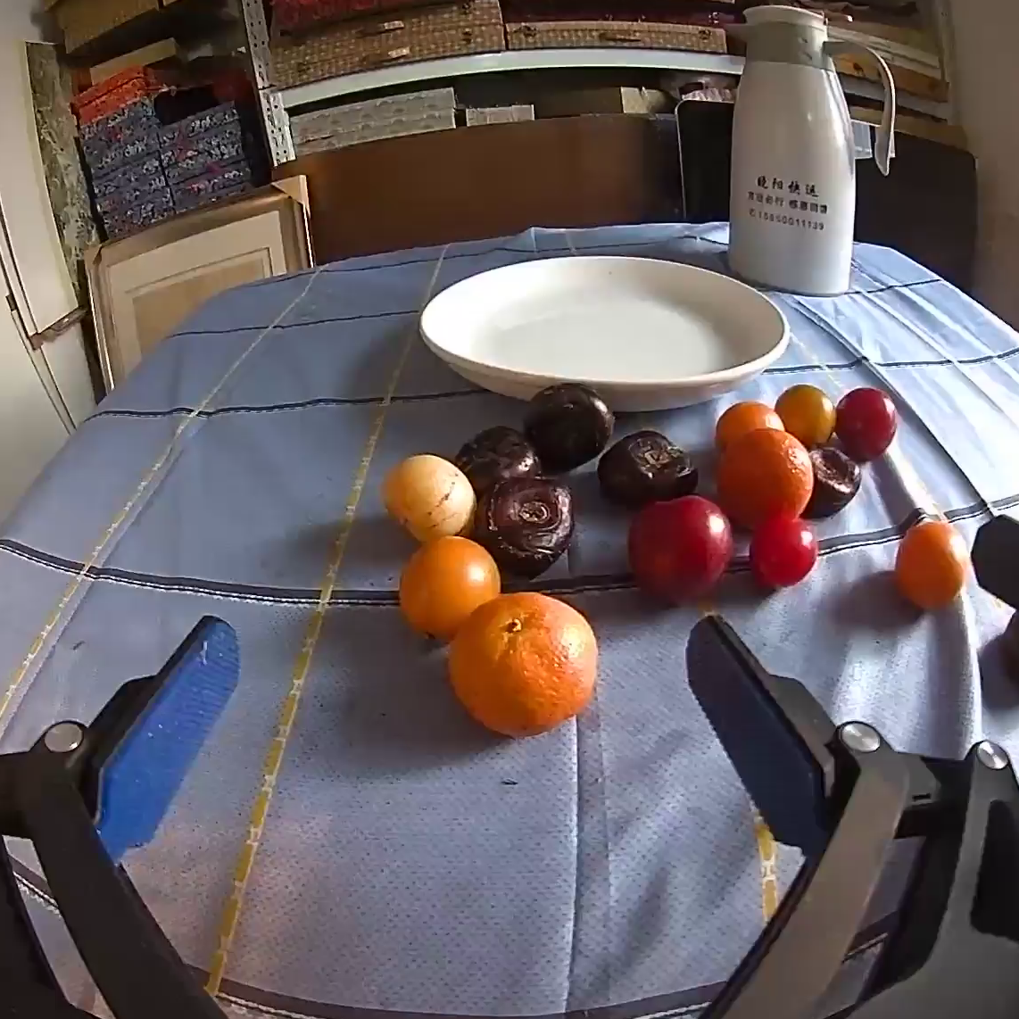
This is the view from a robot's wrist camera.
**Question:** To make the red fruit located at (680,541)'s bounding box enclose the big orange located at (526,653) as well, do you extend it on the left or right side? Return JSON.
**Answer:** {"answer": "left"}

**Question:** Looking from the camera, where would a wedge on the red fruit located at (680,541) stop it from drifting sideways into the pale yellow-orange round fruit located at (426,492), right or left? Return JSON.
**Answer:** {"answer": "left"}

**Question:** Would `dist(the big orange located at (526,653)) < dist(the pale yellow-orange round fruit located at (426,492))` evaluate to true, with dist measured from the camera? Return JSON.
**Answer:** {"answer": "yes"}

